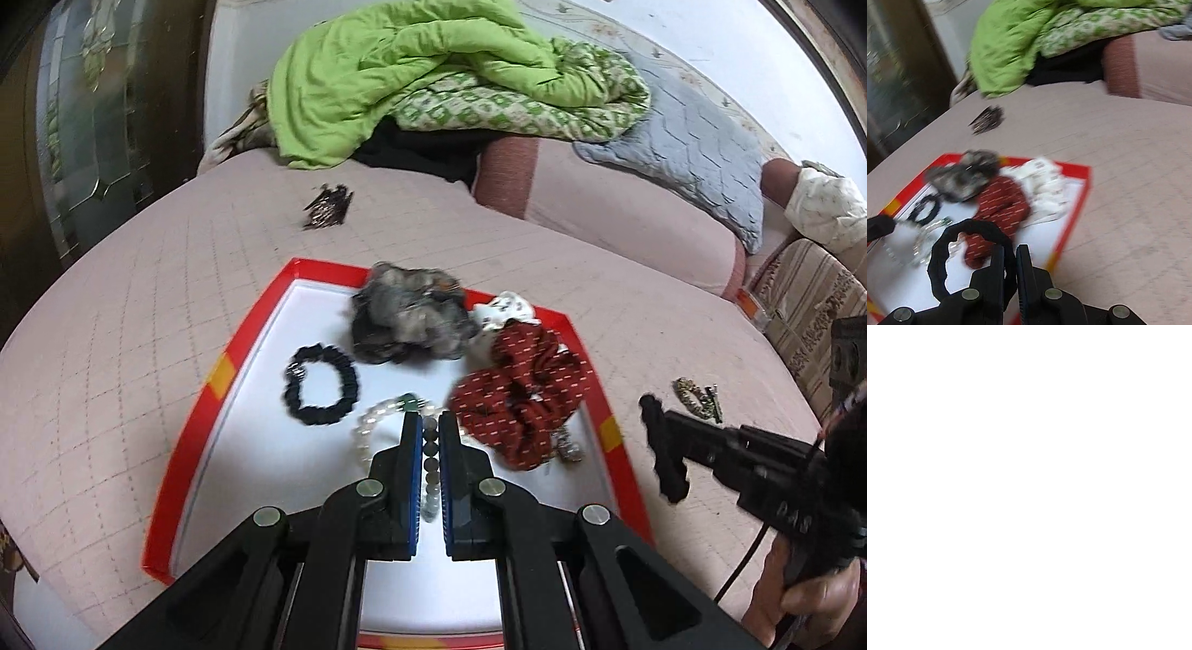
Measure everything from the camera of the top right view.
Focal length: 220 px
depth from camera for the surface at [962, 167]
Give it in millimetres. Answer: The surface at [962, 167] sits about 266 millimetres away.
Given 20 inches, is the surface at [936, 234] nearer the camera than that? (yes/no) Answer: yes
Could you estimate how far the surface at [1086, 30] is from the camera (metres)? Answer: About 0.514 metres.
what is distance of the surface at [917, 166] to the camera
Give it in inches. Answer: Around 17.4 inches.
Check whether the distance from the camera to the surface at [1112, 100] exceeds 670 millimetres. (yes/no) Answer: no
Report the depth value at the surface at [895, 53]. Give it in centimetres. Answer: About 84.4 centimetres from the camera.
